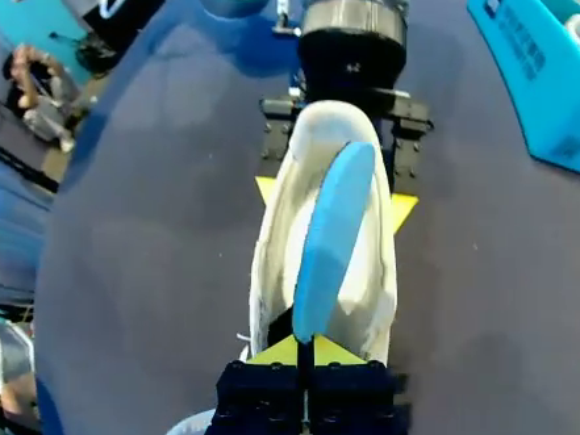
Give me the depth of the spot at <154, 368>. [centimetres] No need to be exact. 22 centimeters
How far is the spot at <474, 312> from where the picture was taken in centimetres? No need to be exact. 19 centimeters
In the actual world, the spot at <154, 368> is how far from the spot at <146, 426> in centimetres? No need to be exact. 7 centimeters
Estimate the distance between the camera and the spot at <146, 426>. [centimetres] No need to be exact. 20 centimeters
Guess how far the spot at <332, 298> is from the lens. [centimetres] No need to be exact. 11 centimeters
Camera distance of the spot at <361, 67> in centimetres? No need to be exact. 15 centimeters
